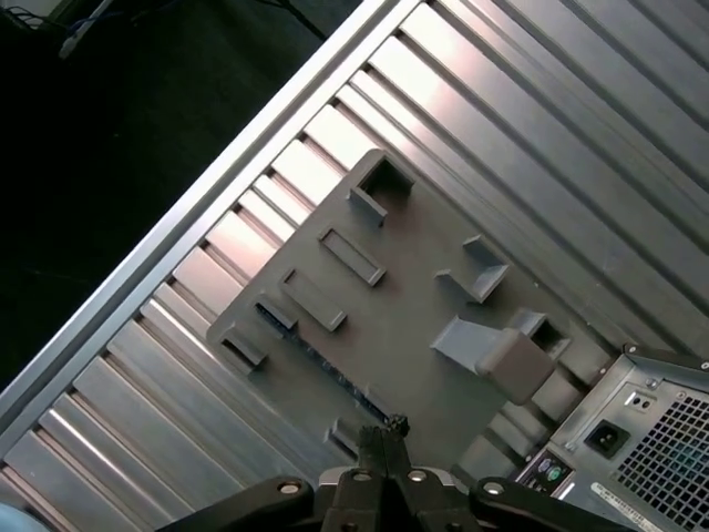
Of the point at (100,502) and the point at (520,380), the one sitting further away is the point at (100,502).
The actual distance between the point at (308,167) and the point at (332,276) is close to 92 millimeters.
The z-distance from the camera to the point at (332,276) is 350 millimeters.
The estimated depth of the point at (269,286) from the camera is 349 millimeters.
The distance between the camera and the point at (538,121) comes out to 366 millimeters.
